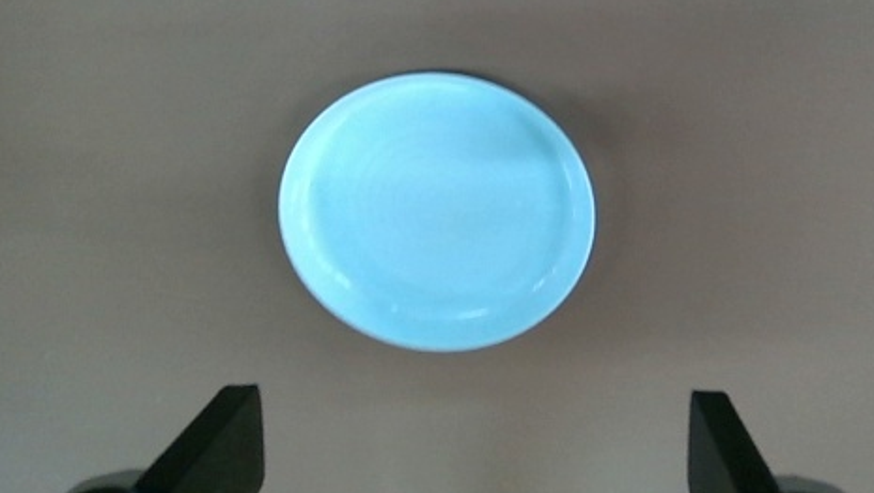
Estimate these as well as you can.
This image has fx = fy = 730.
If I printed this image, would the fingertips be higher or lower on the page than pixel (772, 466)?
Higher.

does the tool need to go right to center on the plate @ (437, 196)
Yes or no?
No.

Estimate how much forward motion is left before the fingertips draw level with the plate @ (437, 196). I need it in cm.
28 cm.

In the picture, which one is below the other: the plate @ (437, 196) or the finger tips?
The finger tips.

